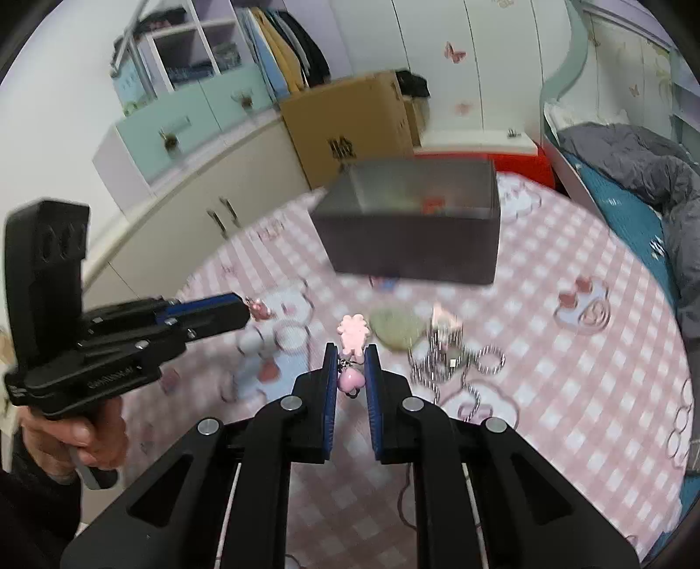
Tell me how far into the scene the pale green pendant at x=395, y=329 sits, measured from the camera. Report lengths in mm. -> About 187 mm.
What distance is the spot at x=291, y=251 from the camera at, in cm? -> About 30 cm.
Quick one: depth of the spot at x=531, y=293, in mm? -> About 174 mm.
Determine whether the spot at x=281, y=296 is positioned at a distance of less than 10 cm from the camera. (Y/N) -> N.
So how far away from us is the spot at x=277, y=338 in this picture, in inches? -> About 9 in.
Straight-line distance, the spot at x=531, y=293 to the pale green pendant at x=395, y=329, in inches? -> About 4 in.
